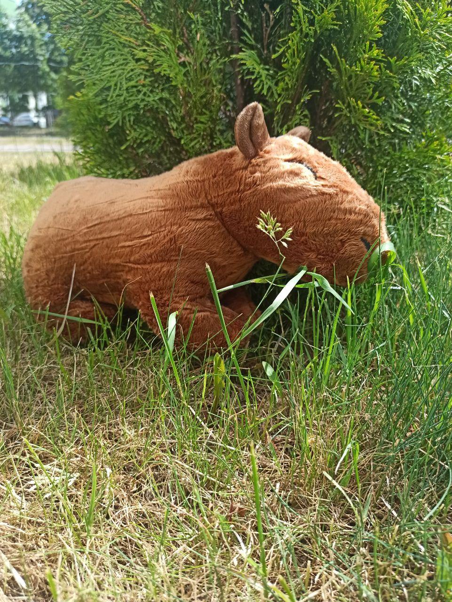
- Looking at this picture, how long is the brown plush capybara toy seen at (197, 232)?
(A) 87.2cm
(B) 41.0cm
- (B) 41.0cm
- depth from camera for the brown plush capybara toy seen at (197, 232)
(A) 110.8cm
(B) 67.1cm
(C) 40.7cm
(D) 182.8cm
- (B) 67.1cm
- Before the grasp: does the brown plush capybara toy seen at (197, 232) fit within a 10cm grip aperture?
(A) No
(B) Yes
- (A) No
